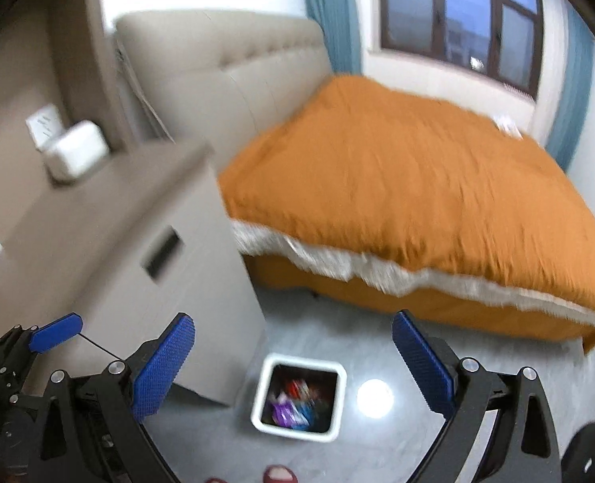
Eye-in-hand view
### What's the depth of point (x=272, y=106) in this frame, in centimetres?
90.2

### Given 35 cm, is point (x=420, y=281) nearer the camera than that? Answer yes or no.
no

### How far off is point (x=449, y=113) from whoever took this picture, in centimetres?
127.9

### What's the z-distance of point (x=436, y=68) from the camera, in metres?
1.469

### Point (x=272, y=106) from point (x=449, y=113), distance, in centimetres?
125.0

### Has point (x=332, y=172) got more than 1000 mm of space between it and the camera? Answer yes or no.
no

